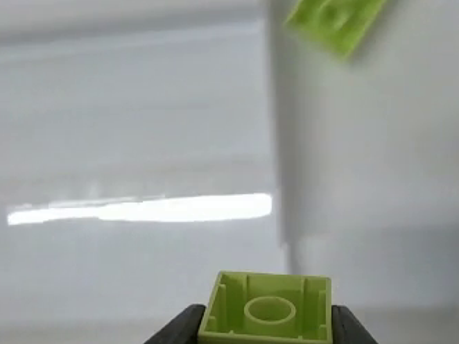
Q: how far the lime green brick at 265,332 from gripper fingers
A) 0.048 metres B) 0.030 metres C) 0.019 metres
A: C
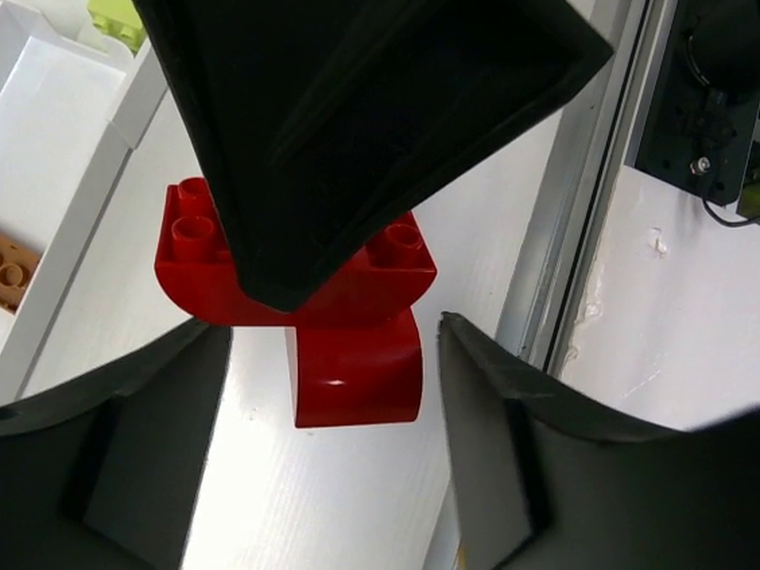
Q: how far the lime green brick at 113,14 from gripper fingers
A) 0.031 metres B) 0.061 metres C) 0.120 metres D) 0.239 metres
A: D
